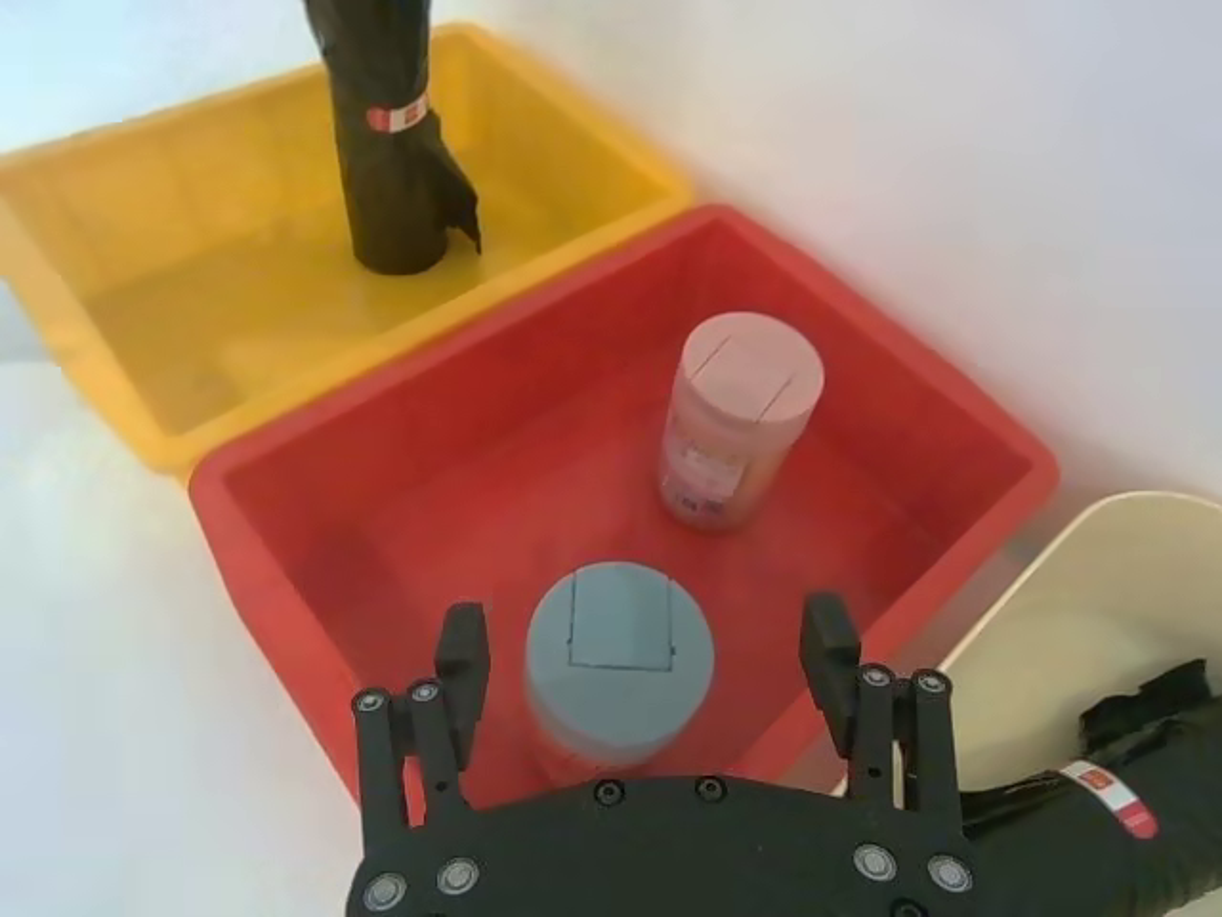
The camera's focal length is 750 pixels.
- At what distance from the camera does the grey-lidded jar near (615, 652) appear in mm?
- About 194 mm
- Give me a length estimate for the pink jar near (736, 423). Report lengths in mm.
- About 87 mm
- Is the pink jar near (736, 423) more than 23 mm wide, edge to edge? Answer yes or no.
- Yes
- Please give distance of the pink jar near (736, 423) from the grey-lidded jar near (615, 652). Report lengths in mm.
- About 91 mm
